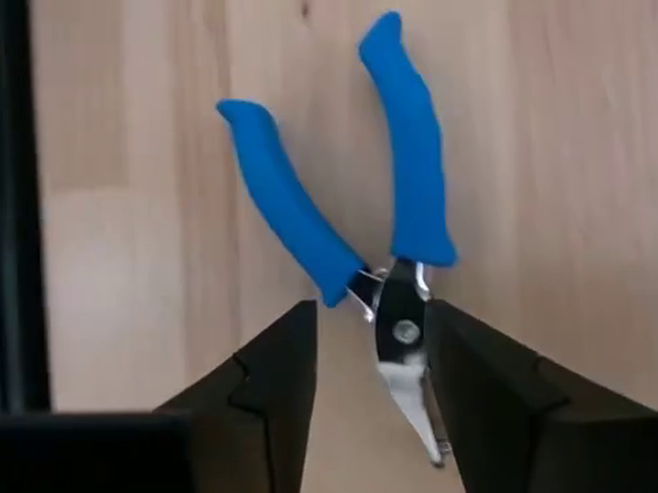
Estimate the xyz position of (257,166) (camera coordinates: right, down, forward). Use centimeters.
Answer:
(-2.1, -2.4, 13.2)

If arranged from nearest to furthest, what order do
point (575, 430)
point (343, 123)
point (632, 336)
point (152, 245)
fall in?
point (575, 430)
point (632, 336)
point (343, 123)
point (152, 245)

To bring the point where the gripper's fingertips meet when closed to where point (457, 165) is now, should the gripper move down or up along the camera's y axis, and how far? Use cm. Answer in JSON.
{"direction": "up", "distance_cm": 4.2}

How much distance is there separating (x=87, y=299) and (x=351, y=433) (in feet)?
0.374

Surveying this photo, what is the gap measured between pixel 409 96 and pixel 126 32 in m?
0.117

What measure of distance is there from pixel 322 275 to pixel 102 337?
10.1cm

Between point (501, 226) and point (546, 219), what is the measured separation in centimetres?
1.2

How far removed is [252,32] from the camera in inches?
6.04

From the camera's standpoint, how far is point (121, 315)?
0.170m

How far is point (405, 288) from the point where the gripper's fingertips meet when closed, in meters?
0.014

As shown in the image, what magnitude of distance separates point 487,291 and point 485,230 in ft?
0.058

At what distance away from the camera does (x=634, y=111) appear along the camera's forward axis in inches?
4.68

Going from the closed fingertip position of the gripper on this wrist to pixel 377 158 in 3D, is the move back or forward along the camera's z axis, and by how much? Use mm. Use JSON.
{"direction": "forward", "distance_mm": 31}

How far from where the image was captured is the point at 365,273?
0.124 m

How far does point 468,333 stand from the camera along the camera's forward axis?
84 mm

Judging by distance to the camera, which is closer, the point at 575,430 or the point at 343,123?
the point at 575,430

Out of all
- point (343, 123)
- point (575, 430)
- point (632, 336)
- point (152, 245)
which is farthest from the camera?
point (152, 245)

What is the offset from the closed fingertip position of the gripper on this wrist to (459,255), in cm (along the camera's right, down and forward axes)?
(2.7, -1.5, 2.4)

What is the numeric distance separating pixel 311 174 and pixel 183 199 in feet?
0.163

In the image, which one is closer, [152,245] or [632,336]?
[632,336]

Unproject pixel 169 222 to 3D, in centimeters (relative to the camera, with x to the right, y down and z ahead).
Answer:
(-5.8, -0.9, 16.3)

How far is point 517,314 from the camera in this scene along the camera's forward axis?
12.8cm

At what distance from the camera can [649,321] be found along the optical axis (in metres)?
0.119

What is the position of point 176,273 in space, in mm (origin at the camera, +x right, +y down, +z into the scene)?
(-55, 10, 162)

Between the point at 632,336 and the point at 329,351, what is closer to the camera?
the point at 632,336

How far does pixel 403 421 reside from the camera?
0.455ft

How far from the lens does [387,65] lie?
0.406ft
